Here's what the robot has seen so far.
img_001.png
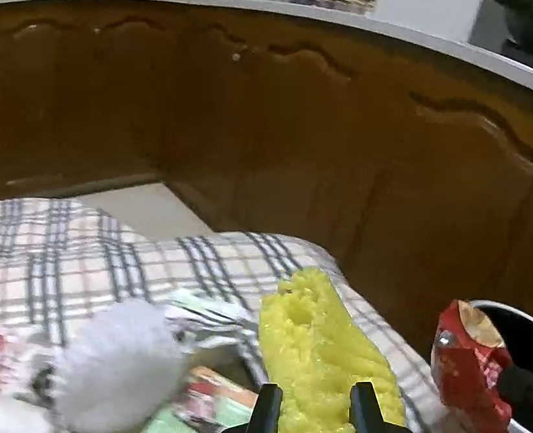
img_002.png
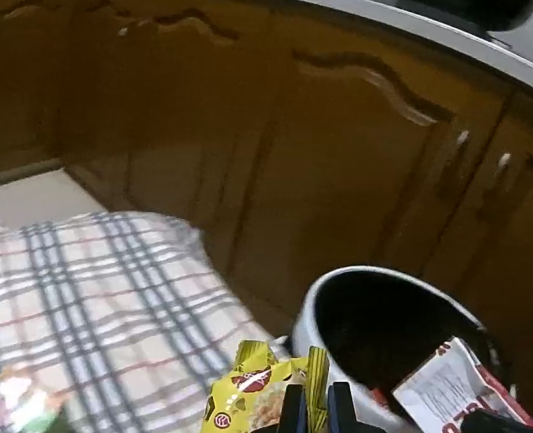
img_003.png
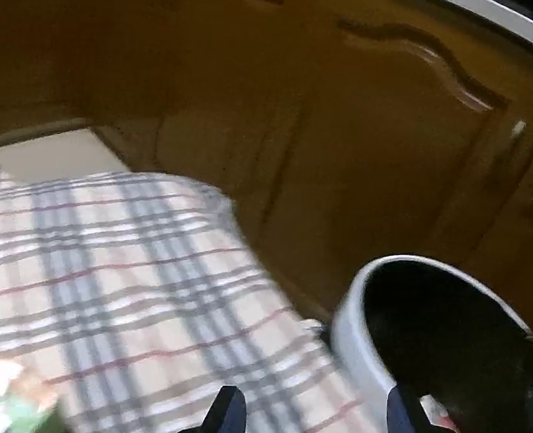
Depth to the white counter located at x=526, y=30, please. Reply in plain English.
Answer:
It's roughly 41.0 cm from the lens.
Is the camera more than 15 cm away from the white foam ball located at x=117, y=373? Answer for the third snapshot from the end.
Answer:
Yes
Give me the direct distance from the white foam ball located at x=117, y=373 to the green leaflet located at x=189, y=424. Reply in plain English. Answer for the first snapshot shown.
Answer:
About 4.9 cm apart.
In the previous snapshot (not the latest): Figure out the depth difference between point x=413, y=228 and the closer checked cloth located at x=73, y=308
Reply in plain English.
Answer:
Approximately 35.3 cm.
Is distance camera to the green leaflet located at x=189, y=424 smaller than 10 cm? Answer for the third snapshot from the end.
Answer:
No
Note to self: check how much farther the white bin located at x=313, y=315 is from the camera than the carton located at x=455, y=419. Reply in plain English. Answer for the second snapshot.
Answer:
12.1 cm.
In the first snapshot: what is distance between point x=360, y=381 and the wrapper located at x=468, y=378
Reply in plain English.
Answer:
Roughly 11.4 cm in a straight line.
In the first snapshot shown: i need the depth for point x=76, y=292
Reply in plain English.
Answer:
It's roughly 31.3 cm from the lens.
